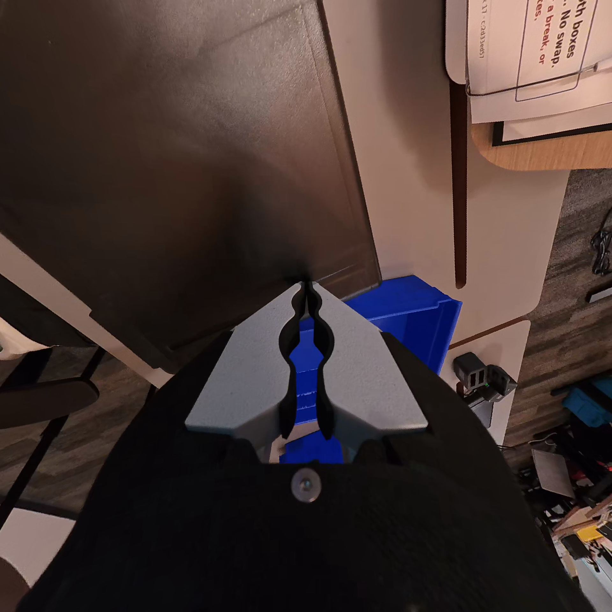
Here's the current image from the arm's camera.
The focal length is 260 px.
Along the camera's viewing axis, the spot at column 489, row 242 is 42.8 cm out.
Along the camera's viewing axis, the spot at column 477, row 196 is 37.5 cm out.
Along the camera's viewing axis, the spot at column 79, row 96 is 9.2 cm out.
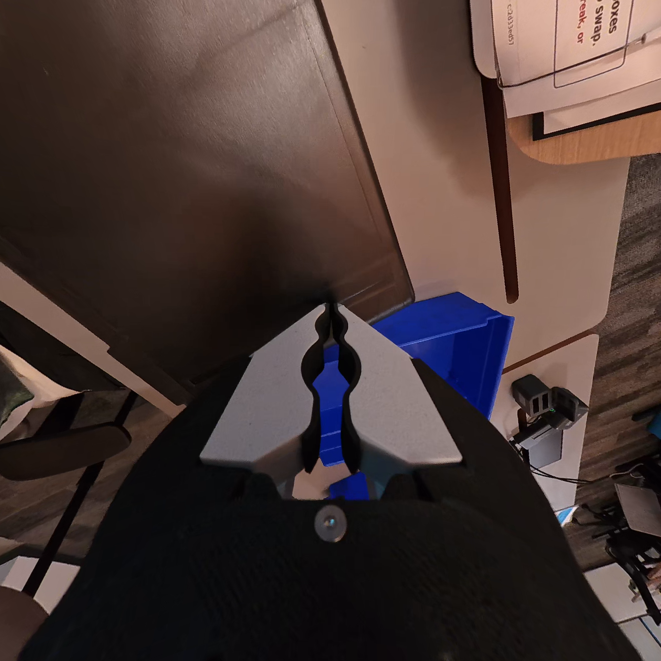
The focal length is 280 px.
Along the camera's viewing axis, the spot at column 359, row 81 is 27.0 cm out.
Along the camera's viewing axis, the spot at column 132, row 156 is 10.4 cm out.
Along the camera's viewing axis, the spot at column 47, row 531 is 178.1 cm out.
